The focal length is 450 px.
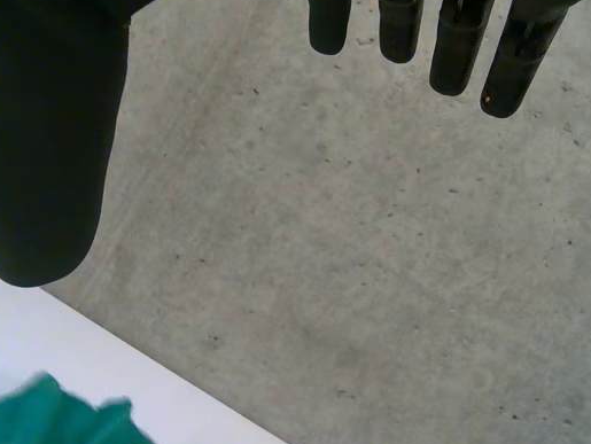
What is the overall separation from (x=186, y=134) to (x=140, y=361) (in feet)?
1.118

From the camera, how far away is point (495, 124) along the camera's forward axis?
0.629m

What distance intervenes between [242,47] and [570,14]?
1.528ft

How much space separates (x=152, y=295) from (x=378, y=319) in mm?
340

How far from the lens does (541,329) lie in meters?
0.633

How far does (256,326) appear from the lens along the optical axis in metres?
0.675

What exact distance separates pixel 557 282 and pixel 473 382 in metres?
0.187

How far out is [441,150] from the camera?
0.640 m

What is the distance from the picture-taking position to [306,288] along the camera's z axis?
66.6cm

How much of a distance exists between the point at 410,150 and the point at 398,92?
8.6cm

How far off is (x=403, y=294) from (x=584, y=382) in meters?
0.287

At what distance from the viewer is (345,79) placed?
65.2 centimetres

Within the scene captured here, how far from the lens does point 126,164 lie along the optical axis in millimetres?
690

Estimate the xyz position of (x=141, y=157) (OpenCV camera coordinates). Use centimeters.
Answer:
(-23.1, -9.7, 68.7)

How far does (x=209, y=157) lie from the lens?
2.219ft

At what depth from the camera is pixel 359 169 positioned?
25.71 inches

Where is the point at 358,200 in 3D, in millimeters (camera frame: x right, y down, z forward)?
(92, -32, 655)

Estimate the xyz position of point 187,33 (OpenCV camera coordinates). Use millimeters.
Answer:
(-161, -281, 675)
